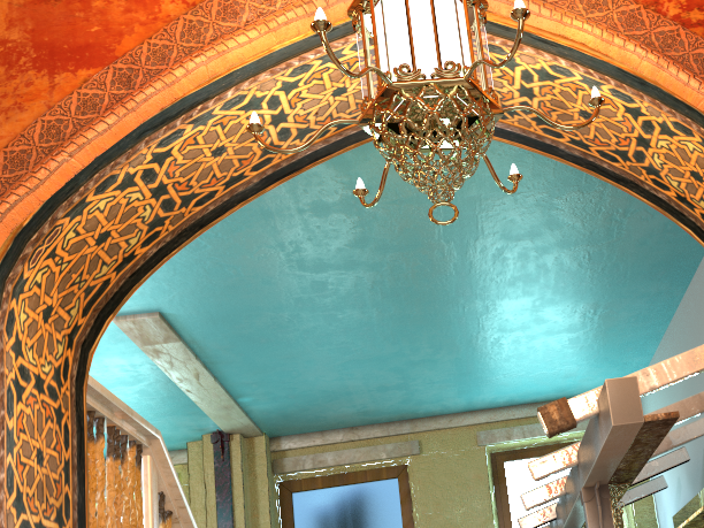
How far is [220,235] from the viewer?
736 cm

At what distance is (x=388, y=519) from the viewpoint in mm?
11865

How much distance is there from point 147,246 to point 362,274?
267 centimetres

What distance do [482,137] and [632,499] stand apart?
7.15 metres

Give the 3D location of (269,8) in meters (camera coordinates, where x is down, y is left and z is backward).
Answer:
(-1.16, 0.36, -5.01)

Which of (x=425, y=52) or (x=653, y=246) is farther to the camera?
(x=653, y=246)

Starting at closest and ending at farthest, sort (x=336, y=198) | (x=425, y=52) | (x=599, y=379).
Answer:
(x=425, y=52) < (x=336, y=198) < (x=599, y=379)

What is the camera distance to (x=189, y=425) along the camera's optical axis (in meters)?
11.4

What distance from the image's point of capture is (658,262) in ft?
27.2

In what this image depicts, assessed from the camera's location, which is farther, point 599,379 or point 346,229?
point 599,379

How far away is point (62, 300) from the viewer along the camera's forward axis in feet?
17.4

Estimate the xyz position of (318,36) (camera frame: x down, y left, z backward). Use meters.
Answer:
(-1.08, 0.15, -5.12)

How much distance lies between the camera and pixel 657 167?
5339 mm

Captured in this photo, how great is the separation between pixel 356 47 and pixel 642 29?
1439 millimetres

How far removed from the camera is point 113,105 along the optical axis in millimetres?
4930

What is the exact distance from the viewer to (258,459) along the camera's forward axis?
11859 millimetres

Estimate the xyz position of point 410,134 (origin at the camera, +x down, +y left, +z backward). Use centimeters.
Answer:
(-45, -19, -354)

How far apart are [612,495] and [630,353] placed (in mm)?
4386

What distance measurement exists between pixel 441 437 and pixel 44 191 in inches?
314

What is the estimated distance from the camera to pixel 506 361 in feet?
34.2

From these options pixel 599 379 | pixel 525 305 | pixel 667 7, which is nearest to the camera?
pixel 667 7

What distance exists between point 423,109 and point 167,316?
18.0 ft

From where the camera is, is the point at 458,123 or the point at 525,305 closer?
the point at 458,123
